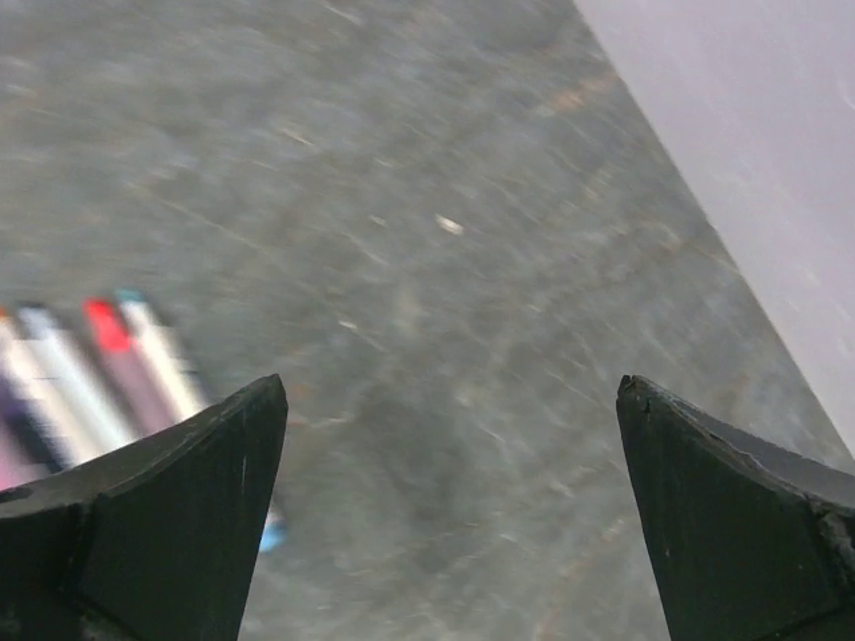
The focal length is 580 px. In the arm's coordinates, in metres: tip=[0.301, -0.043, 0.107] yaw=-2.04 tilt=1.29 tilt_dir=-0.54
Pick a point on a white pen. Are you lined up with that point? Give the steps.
White pen: pixel (62, 359)
Going straight down, the gripper lands at: (396, 450)
Offset right in the image ≈ -0.122 m
Offset up in the image ≈ 0.024 m
Image right, in the arm's axes = (cos(yaw), sin(yaw)) = (cos(-2.04), sin(-2.04)) = (-0.452, -0.892)
Image up, in the arm's axes = (-sin(yaw), cos(yaw)) = (0.892, -0.452)
Move = offset right * image right + offset up * image up = -0.122 * (-0.452, -0.892) + 0.024 * (0.892, -0.452) = (0.077, 0.098) m
Target = tip + move = (0.301, -0.043) + (0.077, 0.098) = (0.378, 0.055) m
Distance to move = sqrt(0.077^2 + 0.098^2) = 0.125 m
Lined up (within 0.02 m)? 0.125 >= 0.02, so no
